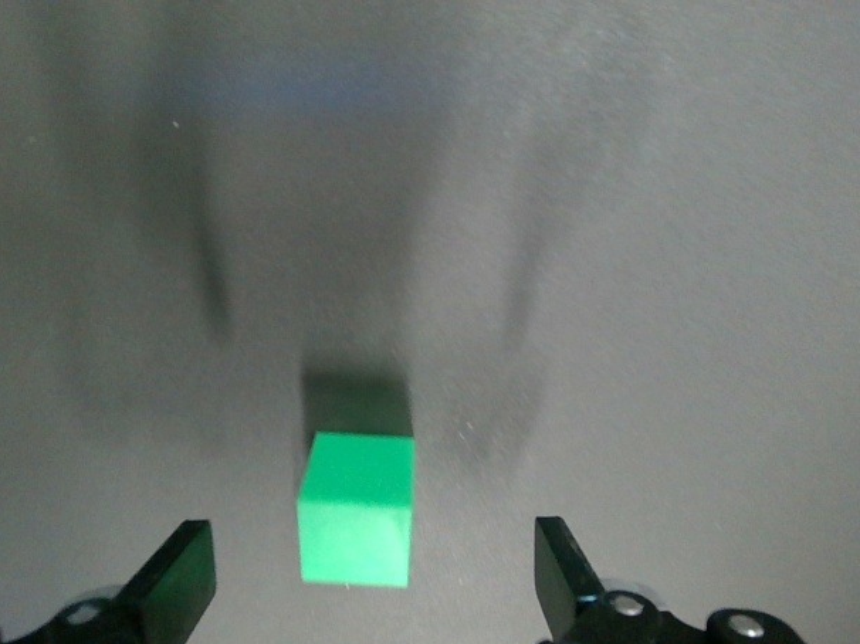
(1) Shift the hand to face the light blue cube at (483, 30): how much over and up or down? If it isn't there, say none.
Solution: none
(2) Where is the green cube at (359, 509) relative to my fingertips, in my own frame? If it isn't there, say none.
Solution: 0.2 inches to the left / 0.5 inches up / 0.0 inches forward
